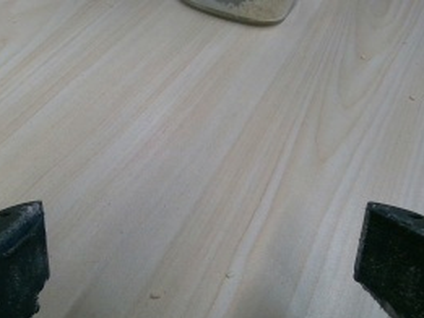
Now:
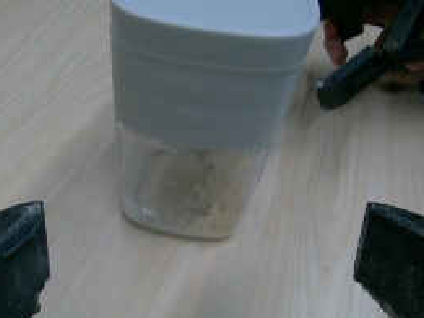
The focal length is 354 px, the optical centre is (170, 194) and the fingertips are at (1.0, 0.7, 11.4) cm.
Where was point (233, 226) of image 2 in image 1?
[278, 12]
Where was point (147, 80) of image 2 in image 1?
out of view
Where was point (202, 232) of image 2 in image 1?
[247, 13]
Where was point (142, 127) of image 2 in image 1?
out of view
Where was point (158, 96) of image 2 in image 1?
out of view
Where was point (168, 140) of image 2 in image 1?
out of view
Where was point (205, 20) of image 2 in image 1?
out of view
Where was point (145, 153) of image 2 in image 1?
out of view
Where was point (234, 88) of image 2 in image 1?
out of view
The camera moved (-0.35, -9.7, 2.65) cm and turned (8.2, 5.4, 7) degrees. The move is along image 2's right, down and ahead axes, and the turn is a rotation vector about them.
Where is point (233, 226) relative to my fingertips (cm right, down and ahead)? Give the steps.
Match in image 1: (278, 12)
Lens distortion: small
With the camera's turn undone = (278, 12) rotated by (-8.2, -5.4, -7) degrees = (219, 66)
Parallax in y = 66 - 226 = -160 px
Pixels from centre = 66 - 194 = -128 px
Depth = (focal length * move down - pixels from centre * move ahead) / parallax = (354 * (-9.7) - (-128) * 2.65) / (-160) = (-3433.8 - (-339.2)) / (-160) = -3094.6 / (-160) = 19.3 cm
Right of the camera = (x - centre x) * depth / focal length = (233 - 170) * 19.3 / 354 = 3.4 cm
Down from the camera = (y - centre y) * depth / focal length = (226 - 194) * 19.3 / 354 = 1.7 cm
Offset = (right, down, depth) - fingertips = (3.4, 1.7, 19.3) - (1.0, 0.7, 11.4) = (2.4, 1.0, 7.9) cm
Between the fingers? no
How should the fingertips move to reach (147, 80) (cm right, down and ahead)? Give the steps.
Match in image 1: out of view, so can't triangulate
Estimated depth: about 12.4 cm
Right of the camera = (x - centre x) * depth / focal length = (147 - 170) * 12.4 / 354 = -0.8 cm
Down from the camera = (y - centre y) * depth / focal length = (80 - 194) * 12.4 / 354 = -4.0 cm
Offset = (right, down, depth) - fingertips = (-0.8, -4.0, 12.4) - (1.0, 0.7, 11.4) = (-1.8, -4.7, 1.0) cm
Between the fingers? no
